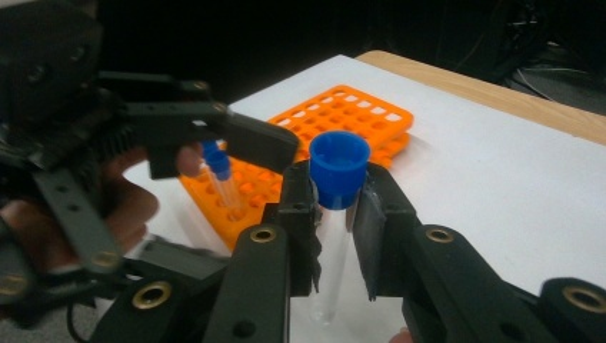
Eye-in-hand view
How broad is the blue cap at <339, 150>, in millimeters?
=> Around 13 millimeters across.
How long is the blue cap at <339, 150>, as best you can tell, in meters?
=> It comes to about 0.019 meters.
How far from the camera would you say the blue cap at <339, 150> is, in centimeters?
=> About 7.6 centimeters from the camera.
